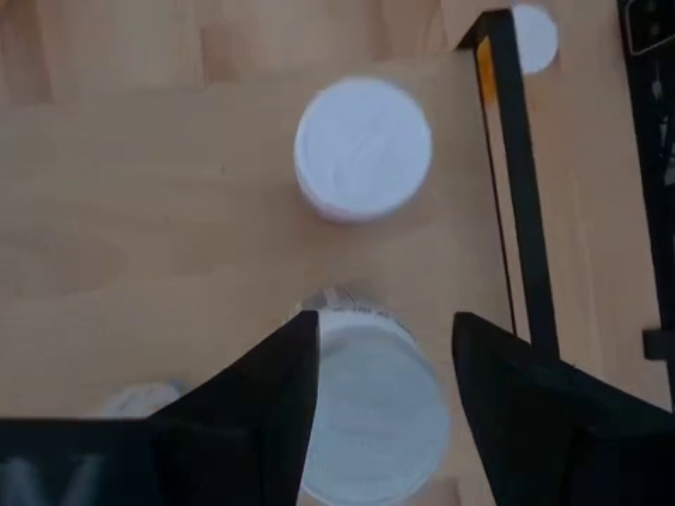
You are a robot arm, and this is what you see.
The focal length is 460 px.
### Tell me: pixel x=660, y=304 or the white bottle at x=370, y=401, which is nearer the camera?
white bottle at x=370, y=401

### Tell me: pixel x=114, y=142 or pixel x=231, y=26, which is nearer the camera?
pixel x=114, y=142

### Tell me: pixel x=384, y=356 or pixel x=286, y=183, which is nearer the camera?
pixel x=384, y=356

